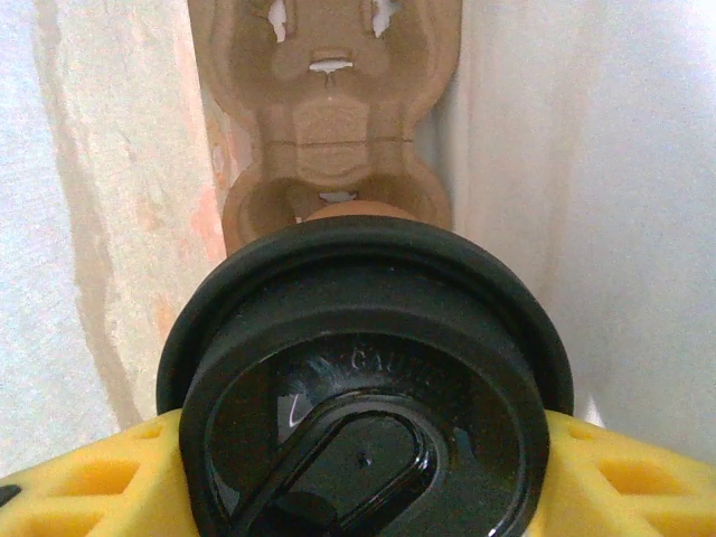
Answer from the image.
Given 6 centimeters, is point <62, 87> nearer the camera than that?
No.

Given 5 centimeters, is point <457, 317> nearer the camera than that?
No.

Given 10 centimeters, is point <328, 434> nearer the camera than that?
Yes.

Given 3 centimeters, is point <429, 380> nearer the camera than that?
No.

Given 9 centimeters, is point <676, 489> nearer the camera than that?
Yes.

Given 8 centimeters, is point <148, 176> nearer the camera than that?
No.

